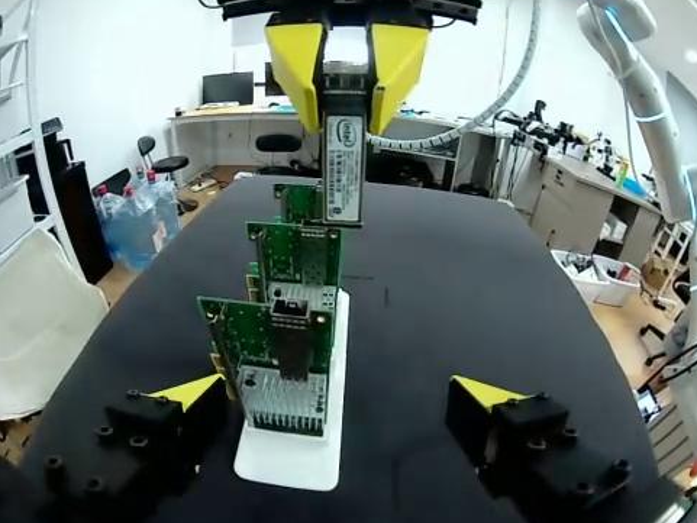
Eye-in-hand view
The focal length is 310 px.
The white label at (x=342, y=131) is approximately 1.4 centimeters in width.
The white label at (x=342, y=131) has a depth from the camera of 10.9 centimeters.
Relative to the camera, the white holder sits at a depth of 19.8 centimeters.
